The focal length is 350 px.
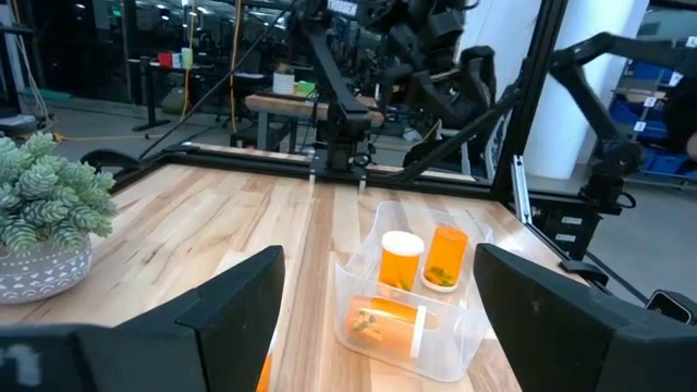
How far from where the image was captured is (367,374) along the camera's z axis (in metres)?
0.31

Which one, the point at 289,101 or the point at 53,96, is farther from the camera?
the point at 53,96

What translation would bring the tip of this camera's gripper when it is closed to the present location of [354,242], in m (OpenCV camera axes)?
(-0.005, 0.045, 0.424)

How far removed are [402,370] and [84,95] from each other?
481.5cm

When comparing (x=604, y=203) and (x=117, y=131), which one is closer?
(x=604, y=203)

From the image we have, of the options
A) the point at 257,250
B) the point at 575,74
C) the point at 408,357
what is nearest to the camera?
the point at 408,357

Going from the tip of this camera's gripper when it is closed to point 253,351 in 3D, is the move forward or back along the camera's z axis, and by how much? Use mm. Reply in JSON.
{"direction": "back", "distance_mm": 27}

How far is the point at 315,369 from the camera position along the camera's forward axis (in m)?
0.31

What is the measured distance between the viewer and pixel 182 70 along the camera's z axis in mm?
3691

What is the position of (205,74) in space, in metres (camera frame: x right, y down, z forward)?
(-1.569, -1.347, 3.767)

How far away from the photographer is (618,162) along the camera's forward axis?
77.6 centimetres

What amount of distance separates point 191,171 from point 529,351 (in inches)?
30.04

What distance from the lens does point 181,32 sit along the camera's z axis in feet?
11.89

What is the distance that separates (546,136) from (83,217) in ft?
12.28

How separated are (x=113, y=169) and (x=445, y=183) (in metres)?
0.69

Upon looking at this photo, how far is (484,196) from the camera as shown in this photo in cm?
80.0

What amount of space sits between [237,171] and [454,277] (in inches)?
21.09

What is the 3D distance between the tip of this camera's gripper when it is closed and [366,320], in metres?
0.22

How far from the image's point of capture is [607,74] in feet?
11.14

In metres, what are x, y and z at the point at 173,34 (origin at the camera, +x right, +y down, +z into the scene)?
(-1.844, -1.720, 3.627)

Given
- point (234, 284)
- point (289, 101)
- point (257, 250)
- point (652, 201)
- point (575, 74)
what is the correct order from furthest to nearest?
point (652, 201), point (289, 101), point (575, 74), point (257, 250), point (234, 284)

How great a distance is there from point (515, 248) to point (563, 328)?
568 mm

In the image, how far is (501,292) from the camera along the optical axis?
8.9 cm

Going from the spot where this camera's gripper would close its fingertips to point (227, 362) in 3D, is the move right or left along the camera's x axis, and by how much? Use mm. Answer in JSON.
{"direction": "left", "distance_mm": 35}

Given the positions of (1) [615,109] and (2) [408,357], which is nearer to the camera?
(2) [408,357]

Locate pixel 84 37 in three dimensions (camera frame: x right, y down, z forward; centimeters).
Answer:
(-280.0, -170.4, 365.7)

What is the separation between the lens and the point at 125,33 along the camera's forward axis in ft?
11.81
